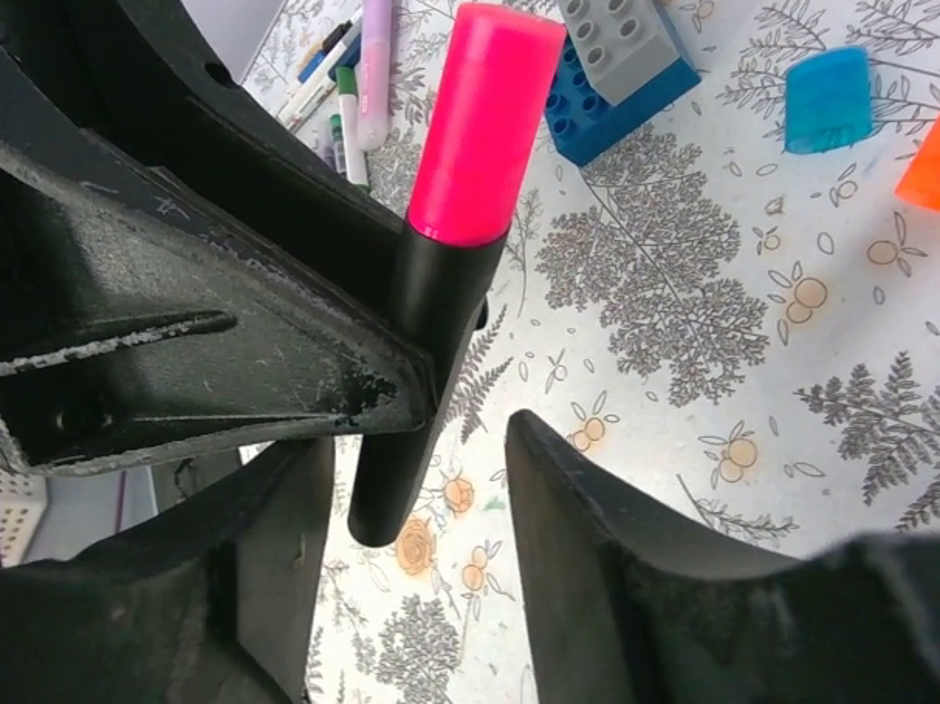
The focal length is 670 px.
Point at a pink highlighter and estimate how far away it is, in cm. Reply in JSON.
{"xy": [505, 45], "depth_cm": 8.9}
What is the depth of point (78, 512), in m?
0.717
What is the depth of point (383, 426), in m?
0.112
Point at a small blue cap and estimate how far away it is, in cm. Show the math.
Pixel: (829, 84)
Edge pixels: (824, 52), (830, 148)
Span in pixels = sqrt((830 - 824)^2 + (148 - 52)^2) = 96 px
Real span ≈ 3.3 cm
Distance = focal length * real span / span in pixels = 670 * 3.3 / 96 = 23.0 cm
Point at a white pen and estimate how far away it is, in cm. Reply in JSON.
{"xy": [318, 84], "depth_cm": 51.5}
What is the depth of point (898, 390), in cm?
20.4
